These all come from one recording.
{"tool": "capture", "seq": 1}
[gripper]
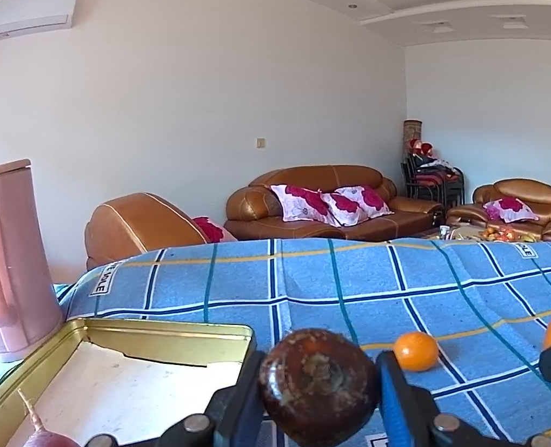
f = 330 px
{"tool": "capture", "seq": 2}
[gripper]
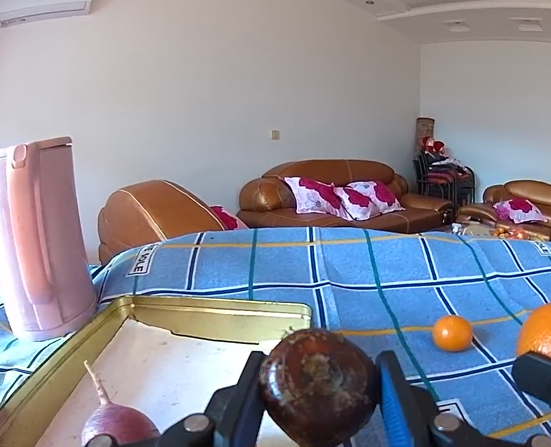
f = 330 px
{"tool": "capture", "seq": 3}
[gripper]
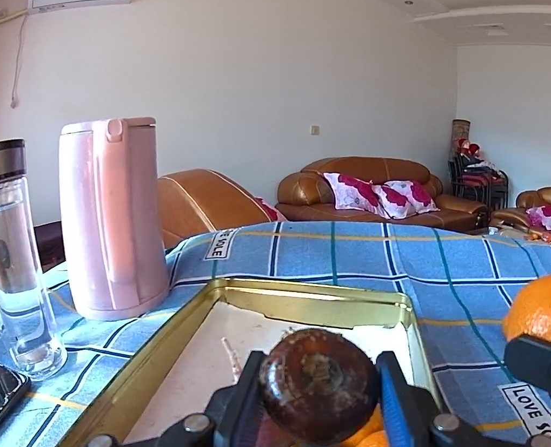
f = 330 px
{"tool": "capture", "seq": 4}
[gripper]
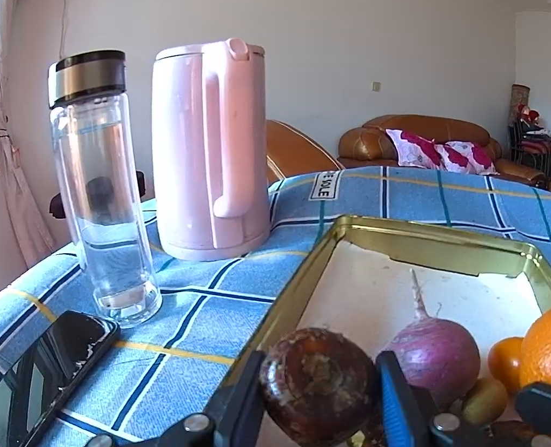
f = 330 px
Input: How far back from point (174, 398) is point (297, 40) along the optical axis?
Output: Approx. 2.15 m.
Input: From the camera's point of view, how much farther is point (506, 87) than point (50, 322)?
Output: Approx. 3.09 m.
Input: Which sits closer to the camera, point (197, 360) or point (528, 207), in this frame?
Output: Point (197, 360).
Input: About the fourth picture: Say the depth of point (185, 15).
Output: Approx. 1.95 m.
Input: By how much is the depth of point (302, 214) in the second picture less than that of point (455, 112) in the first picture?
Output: 1.35 m.
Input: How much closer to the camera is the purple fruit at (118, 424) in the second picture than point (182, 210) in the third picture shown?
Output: 1.24 m.
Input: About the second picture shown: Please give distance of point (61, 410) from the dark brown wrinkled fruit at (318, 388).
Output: Approx. 0.23 m.
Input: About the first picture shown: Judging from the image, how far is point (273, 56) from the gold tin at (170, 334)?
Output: Approx. 3.15 m.
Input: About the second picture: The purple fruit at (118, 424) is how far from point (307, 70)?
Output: Approx. 3.37 m.
